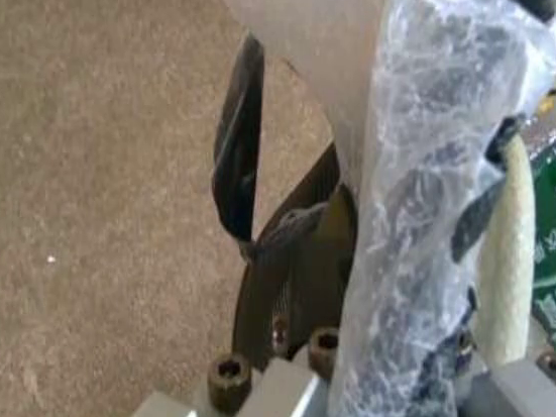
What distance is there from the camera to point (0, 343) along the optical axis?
15.36 inches

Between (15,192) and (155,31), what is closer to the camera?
(15,192)

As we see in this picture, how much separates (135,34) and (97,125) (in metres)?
0.097

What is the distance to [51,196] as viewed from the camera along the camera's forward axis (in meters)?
0.445

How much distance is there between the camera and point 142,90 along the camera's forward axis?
0.509m

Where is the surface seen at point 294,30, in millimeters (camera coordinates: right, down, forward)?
(4, -33, 124)

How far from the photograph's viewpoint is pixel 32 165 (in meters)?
0.453

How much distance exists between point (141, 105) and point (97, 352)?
19.2 cm

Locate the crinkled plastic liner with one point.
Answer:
(414, 195)

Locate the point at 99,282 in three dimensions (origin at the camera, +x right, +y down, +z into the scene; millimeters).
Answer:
(-149, 47, 423)

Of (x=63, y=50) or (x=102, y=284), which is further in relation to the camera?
(x=63, y=50)

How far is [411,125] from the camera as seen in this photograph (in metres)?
0.090

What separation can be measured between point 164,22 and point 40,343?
0.286 m

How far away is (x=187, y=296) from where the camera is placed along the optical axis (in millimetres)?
434

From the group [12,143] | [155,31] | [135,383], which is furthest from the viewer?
[155,31]

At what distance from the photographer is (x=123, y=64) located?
0.518 meters

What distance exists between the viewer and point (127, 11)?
545 millimetres

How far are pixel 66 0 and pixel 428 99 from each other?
0.529m
